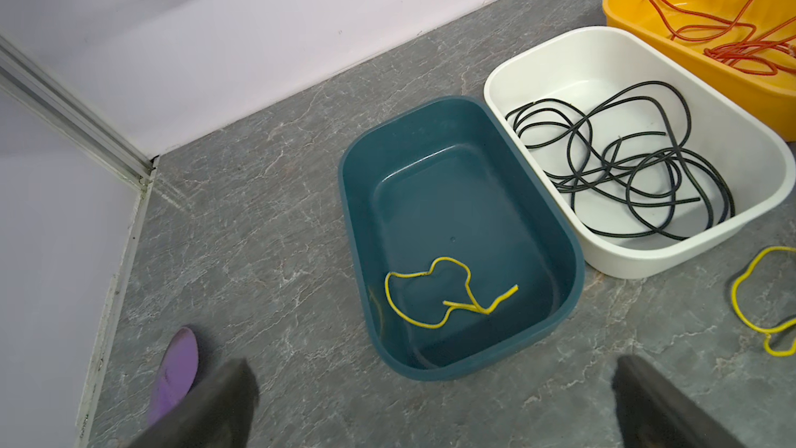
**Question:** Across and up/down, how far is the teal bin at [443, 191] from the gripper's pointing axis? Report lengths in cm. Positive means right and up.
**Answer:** (+2, -11)

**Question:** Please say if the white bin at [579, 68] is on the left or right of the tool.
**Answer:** right

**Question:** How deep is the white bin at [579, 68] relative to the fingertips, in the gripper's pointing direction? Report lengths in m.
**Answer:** 0.37

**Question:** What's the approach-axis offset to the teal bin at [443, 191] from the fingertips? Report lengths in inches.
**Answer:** 11

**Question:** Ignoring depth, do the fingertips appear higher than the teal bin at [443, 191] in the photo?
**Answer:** no

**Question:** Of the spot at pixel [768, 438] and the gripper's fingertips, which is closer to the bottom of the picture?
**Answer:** the spot at pixel [768, 438]

